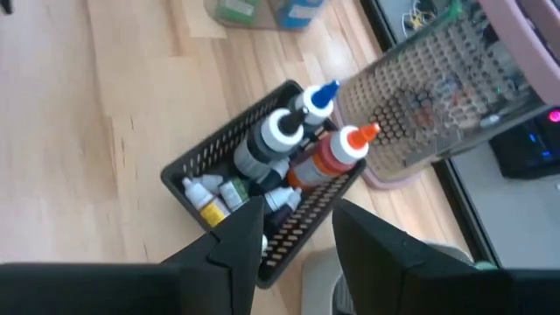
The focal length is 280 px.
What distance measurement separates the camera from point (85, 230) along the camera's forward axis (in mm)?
214

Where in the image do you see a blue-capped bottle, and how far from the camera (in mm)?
(319,96), 211 mm

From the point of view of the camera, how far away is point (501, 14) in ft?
0.652

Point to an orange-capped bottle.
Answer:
[337, 153]

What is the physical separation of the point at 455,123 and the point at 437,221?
0.176 metres

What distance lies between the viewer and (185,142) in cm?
26.9

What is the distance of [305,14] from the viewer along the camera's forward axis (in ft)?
1.143

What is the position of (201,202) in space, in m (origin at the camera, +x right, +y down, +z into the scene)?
(-0.058, 0.033, 0.215)

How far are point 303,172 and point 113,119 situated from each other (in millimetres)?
176

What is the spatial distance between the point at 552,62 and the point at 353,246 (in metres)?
0.214

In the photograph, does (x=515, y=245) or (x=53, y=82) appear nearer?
(x=53, y=82)

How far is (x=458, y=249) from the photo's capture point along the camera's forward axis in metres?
0.242

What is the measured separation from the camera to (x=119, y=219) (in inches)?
8.89

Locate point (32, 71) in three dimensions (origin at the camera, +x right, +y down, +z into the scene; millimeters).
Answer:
(-206, -74, 236)

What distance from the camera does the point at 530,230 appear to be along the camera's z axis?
6.169ft

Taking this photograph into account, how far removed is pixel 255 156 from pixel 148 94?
0.133 m

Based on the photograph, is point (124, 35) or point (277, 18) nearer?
point (124, 35)

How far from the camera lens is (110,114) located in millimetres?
250

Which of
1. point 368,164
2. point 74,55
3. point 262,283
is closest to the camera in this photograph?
point 262,283
